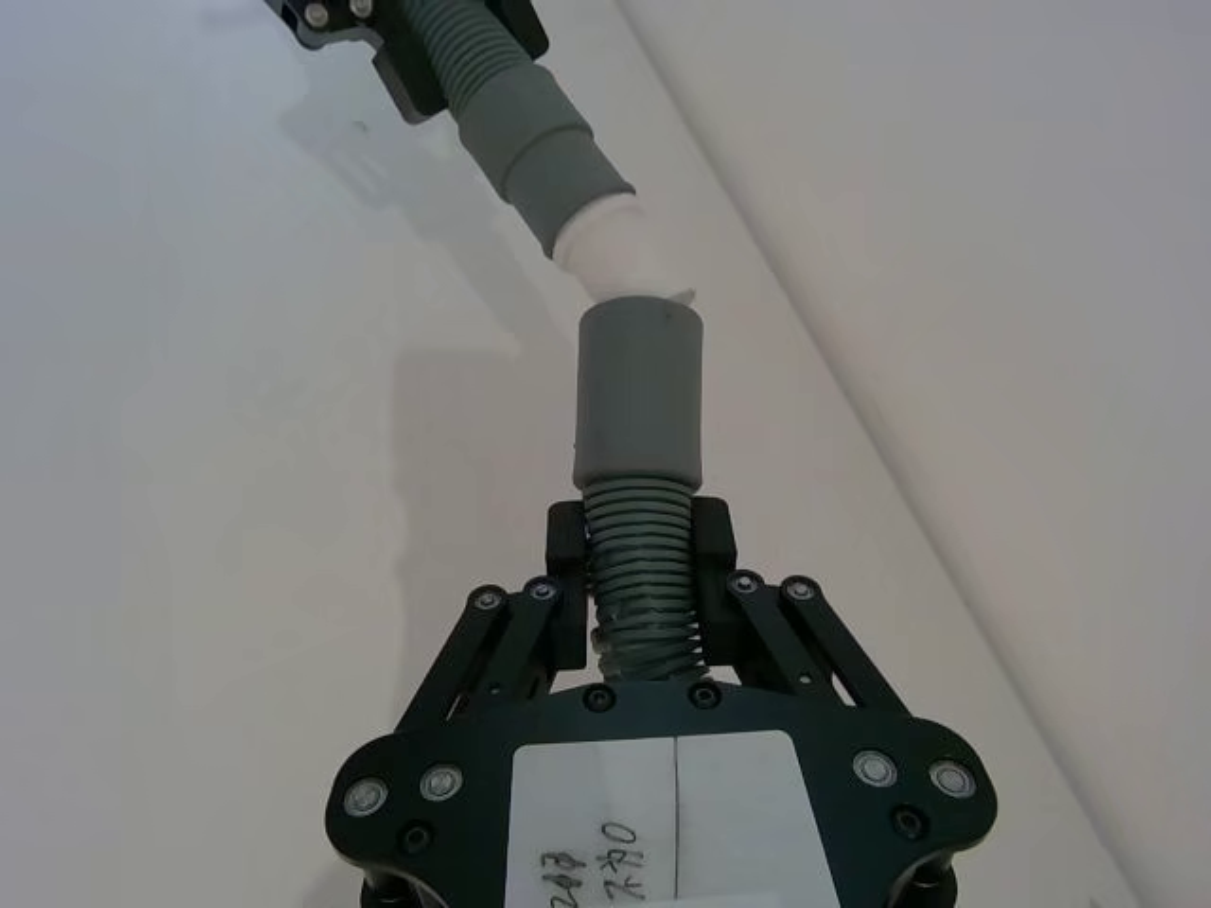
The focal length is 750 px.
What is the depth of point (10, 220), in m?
0.249
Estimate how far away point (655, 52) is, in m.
0.423
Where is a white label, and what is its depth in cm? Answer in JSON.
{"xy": [701, 821], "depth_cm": 9.5}
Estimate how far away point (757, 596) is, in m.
0.139
